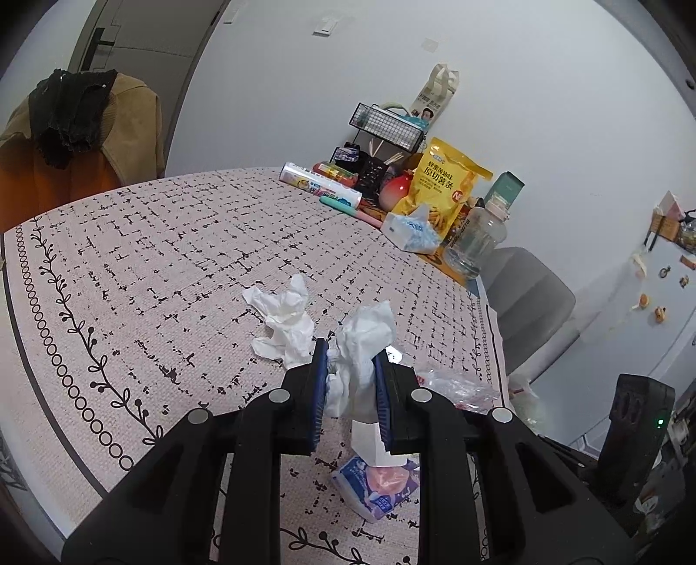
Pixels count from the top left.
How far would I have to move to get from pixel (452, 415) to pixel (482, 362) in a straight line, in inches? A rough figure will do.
I get 15 in.
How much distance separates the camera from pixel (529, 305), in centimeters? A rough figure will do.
78 cm from the camera.
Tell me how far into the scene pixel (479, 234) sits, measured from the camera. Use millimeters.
About 627 mm.
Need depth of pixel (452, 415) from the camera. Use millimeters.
Close to 69 mm.
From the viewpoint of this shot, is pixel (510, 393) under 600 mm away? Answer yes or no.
no
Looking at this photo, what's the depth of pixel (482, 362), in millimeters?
Depth: 379 mm.
